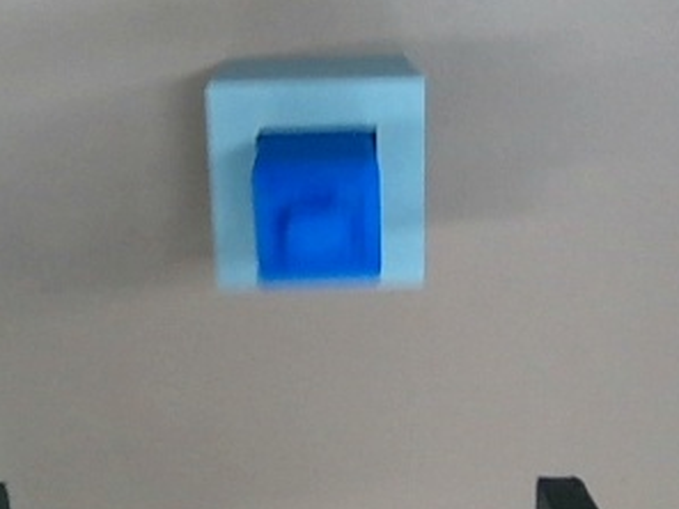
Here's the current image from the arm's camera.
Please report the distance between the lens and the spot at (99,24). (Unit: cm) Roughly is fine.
Approximately 43 cm
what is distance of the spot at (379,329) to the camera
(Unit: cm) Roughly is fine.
Approximately 49 cm
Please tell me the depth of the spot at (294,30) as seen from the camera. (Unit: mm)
Approximately 431 mm
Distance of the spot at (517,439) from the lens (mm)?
Approximately 512 mm
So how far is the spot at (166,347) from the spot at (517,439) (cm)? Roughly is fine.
Approximately 20 cm
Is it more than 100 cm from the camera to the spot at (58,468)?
No
